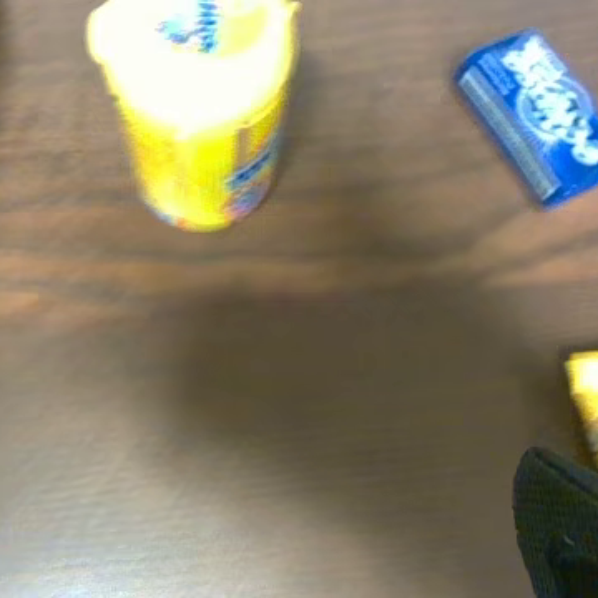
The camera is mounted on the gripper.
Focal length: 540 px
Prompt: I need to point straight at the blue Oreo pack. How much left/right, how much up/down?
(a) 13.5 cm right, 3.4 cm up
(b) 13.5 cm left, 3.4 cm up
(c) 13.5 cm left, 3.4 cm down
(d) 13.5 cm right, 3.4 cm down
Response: (a)

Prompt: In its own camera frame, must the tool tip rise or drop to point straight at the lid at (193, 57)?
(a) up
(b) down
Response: (a)

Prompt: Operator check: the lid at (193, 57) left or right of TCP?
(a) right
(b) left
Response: (b)

